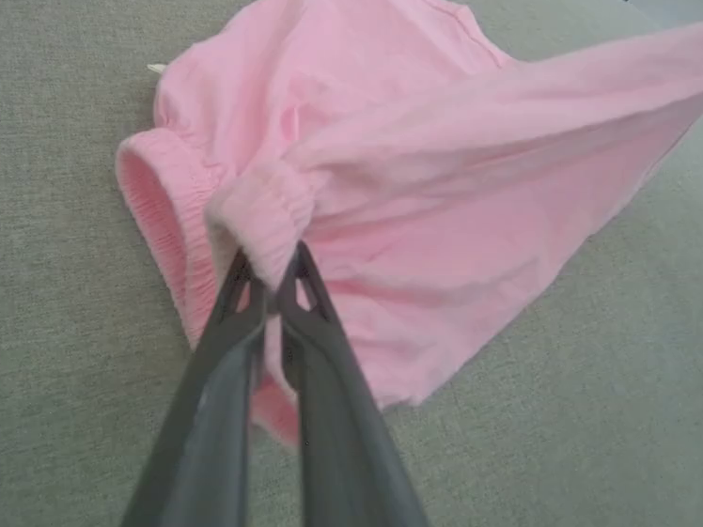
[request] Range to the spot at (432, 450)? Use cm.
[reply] ~21.1 centimetres.
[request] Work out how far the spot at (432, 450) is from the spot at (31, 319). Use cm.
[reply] ~16.8 centimetres.
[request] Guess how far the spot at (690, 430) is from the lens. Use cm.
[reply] ~30.9 centimetres.
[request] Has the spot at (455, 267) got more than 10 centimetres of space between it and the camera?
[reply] Yes.
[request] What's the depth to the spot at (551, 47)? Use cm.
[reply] ~41.4 centimetres.
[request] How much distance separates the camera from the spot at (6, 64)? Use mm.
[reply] ~170 millimetres.
